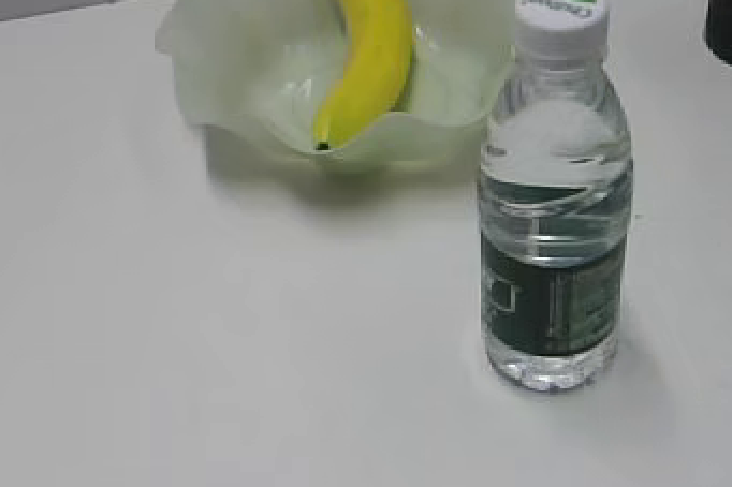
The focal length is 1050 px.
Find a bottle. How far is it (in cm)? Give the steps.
Pixel: (554, 194)
Endpoints: (480, 180), (630, 191)
Apparent size = sqrt((630 - 480)^2 + (191 - 180)^2) = 150 px
Actual size: about 5.5 cm
Distance = focal length * actual size / apparent size = 1050 * 5.5 / 150 = 38.5 cm
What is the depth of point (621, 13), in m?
0.656
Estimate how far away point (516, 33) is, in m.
0.355
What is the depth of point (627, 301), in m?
0.487
